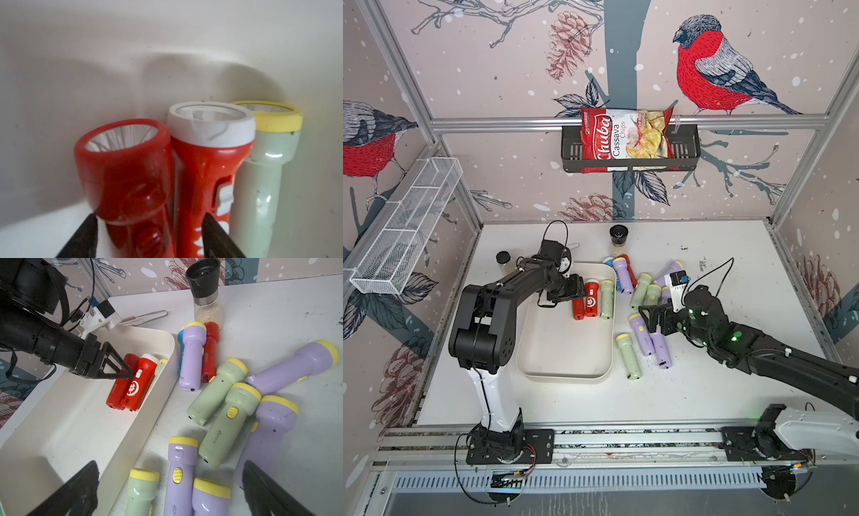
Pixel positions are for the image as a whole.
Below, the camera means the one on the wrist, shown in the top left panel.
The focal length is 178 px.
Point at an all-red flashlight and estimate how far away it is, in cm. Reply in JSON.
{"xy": [124, 168], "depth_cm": 7.0}
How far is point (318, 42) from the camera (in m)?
0.083
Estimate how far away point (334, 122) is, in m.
0.108
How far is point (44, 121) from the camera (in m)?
0.092
